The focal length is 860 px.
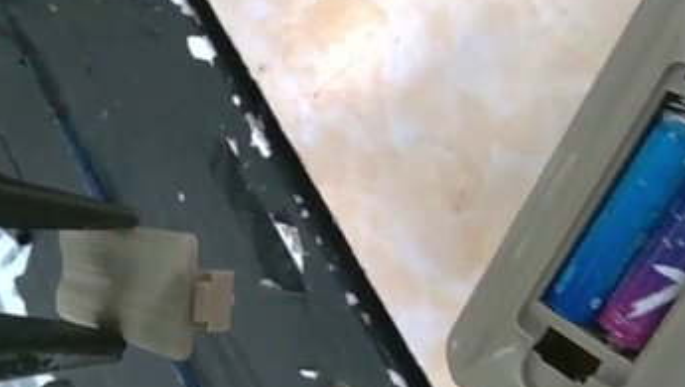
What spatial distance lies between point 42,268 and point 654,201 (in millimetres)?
194

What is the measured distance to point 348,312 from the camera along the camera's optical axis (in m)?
0.221

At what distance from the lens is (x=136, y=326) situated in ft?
0.553

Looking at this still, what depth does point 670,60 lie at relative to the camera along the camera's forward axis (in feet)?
0.525

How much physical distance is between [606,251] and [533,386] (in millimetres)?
30

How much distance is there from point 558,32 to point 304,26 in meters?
0.066

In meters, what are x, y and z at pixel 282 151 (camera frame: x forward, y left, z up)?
(0.235, 0.017, 0.011)

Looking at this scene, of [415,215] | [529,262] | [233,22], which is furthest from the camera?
[233,22]

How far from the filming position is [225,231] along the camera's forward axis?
24.1 centimetres

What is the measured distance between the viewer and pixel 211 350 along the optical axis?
0.803 feet

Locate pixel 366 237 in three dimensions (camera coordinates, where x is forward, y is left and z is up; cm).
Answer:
(21.9, -0.5, -1.1)

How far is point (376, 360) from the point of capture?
0.216 metres

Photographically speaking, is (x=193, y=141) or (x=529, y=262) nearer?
(x=529, y=262)

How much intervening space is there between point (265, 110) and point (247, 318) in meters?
0.058

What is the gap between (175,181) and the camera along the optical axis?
0.251m

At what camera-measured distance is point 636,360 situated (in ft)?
0.543

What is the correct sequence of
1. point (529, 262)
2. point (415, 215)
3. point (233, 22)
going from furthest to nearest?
point (233, 22) > point (415, 215) > point (529, 262)

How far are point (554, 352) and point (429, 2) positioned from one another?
8.6cm

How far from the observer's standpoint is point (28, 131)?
28.1 cm

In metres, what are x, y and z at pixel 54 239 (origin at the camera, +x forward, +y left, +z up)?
(0.273, 0.095, -0.015)

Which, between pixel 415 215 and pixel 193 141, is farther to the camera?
pixel 193 141

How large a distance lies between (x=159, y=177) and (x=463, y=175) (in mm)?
96

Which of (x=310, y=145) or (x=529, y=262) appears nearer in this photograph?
(x=529, y=262)
